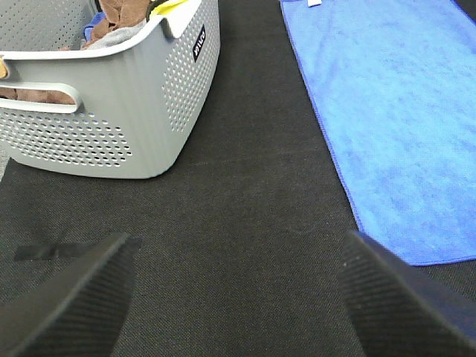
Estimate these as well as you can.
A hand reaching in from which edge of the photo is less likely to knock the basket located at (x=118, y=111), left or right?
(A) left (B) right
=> B
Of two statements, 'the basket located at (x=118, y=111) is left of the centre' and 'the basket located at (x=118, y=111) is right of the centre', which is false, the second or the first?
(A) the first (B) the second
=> B
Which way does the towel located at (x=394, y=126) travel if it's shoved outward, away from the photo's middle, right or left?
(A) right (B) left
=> A
